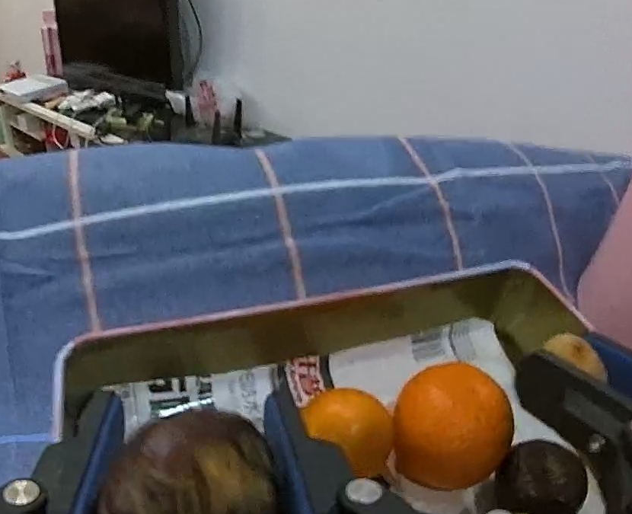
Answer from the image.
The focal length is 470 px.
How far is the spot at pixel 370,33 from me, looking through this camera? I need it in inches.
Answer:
roughly 41.7 inches
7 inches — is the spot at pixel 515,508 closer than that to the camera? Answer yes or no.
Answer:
yes
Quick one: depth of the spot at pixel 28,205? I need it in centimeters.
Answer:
roughly 18.0 centimeters
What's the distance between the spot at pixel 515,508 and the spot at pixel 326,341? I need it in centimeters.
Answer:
roughly 9.9 centimeters
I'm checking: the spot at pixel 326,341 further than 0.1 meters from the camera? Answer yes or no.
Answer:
yes
